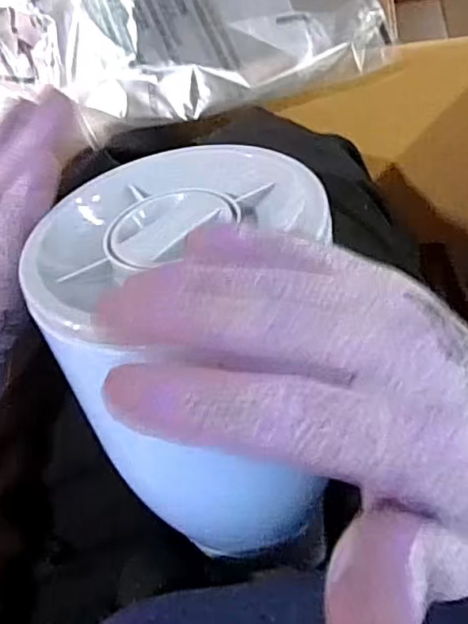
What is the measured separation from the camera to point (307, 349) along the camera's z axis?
18.7cm

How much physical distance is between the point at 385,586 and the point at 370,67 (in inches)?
15.39

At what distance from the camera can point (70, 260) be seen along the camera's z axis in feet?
0.873

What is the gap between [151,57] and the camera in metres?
0.444

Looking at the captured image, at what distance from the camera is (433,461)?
0.174m

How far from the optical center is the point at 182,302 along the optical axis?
19.3 cm

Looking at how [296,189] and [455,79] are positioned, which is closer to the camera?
[296,189]

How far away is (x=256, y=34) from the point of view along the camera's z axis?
1.449 feet

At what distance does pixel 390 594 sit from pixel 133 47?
0.410m

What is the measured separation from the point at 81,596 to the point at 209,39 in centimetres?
39.6

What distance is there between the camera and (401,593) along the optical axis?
15.7 cm

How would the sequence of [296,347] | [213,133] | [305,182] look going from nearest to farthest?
[296,347] → [305,182] → [213,133]

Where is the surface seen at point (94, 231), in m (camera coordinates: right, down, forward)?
(-0.067, -0.040, 0.279)

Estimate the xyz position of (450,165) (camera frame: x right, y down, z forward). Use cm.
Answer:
(20.0, -13.9, 54.7)

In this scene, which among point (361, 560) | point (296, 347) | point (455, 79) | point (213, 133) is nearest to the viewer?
point (361, 560)

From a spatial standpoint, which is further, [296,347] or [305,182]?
[305,182]

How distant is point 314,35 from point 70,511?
1.249 feet

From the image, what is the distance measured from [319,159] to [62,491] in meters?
0.276

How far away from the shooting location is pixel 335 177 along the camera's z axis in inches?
15.64

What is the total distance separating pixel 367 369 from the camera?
0.591 ft

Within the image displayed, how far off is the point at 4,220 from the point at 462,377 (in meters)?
0.223

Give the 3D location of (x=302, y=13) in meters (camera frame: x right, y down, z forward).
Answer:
(0.055, -0.239, 0.439)
